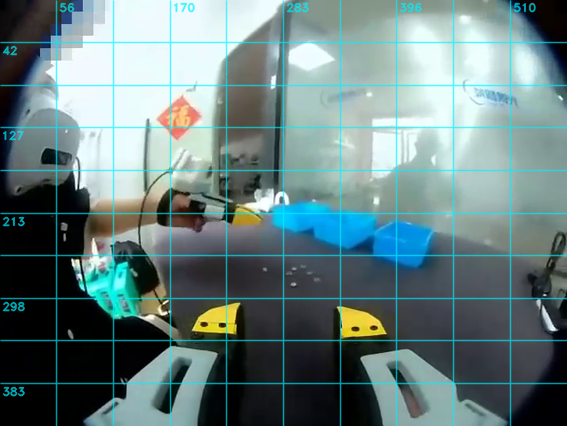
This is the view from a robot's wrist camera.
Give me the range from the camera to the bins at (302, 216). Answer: 53.0 cm
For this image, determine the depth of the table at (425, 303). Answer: 19.0 cm
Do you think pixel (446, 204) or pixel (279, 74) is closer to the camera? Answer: Pixel (446, 204)
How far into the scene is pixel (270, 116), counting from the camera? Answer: 98.2 cm
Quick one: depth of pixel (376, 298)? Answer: 22.6 cm
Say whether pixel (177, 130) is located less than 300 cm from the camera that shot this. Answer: Yes
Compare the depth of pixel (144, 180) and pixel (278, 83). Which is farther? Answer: Pixel (144, 180)
